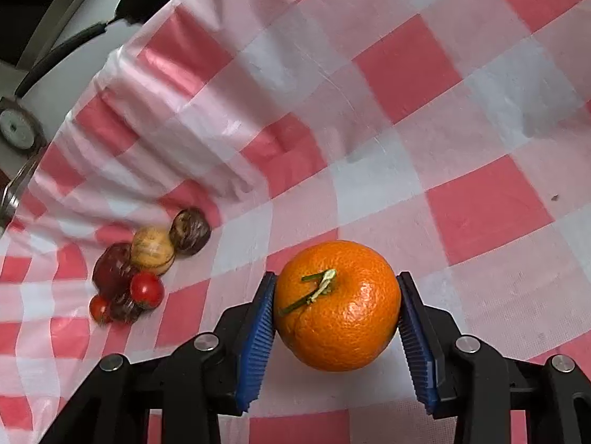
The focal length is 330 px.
To crop away whatever lies beyond the red fruit at (145,288), on the side opposite the orange fruit at (336,321), which edge of the image would you trim, right or left?
Options: left | right
Answer: left
In a depth visualization where nearer surfaces are drawn brighter, which would appear darker, the red fruit at (145,288) or the orange fruit at (336,321)?
Options: the red fruit | the orange fruit
Answer: the red fruit
